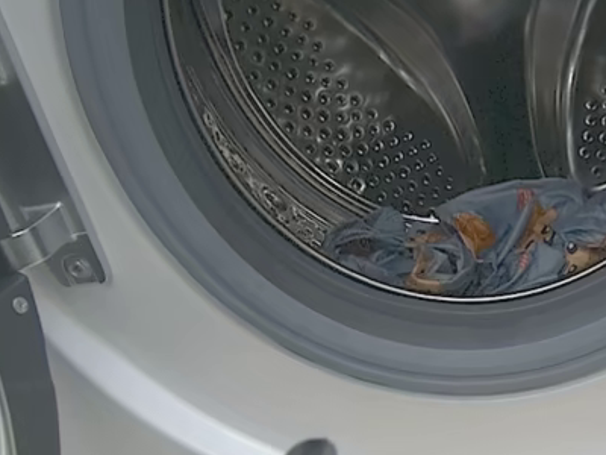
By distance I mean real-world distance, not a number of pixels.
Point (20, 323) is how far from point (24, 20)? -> 5.0 inches
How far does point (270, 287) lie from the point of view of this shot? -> 16.0 inches
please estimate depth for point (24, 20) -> 14.0 inches
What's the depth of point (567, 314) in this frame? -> 15.2 inches
